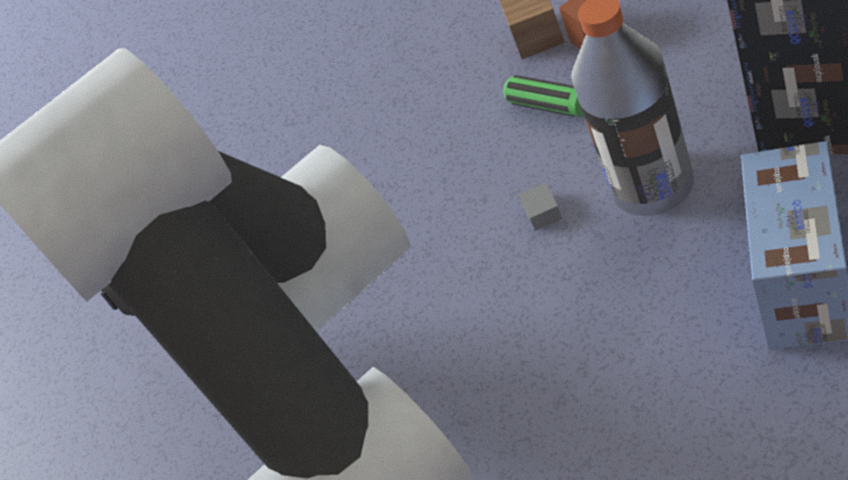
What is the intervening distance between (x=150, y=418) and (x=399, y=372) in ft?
0.72

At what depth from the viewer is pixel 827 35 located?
87.6 centimetres

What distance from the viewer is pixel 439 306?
100.6 centimetres

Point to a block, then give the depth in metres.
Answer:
[540,206], 1.015 metres

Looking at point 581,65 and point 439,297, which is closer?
point 581,65

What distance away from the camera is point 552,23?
113.9cm

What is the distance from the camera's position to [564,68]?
1.14 meters

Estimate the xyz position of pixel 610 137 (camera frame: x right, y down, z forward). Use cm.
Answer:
(14.0, -7.7, 93.2)

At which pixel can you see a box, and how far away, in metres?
[796,245], 0.824 metres

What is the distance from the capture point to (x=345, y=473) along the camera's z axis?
677 millimetres

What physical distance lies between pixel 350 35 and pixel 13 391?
0.48 m

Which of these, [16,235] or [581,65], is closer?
[581,65]

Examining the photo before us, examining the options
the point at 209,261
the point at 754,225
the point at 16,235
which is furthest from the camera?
the point at 16,235

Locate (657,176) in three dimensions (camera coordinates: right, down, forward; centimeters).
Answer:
(18.0, -4.9, 95.9)

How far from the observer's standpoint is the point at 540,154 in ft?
3.53

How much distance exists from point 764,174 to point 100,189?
18.89 inches

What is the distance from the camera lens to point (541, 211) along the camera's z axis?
39.81 inches

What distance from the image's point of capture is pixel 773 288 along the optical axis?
82.4 centimetres

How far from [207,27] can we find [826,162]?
29.57 inches
